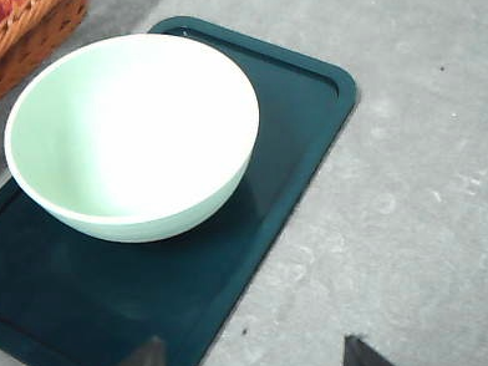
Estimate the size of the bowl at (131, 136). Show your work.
Real span ≈ 13.0 cm
Opposite edges: (4, 137), (255, 137)
Span in the image = 255 - 4 = 251 px
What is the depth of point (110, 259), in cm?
32.5
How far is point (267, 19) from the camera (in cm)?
43.8
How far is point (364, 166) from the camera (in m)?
0.36
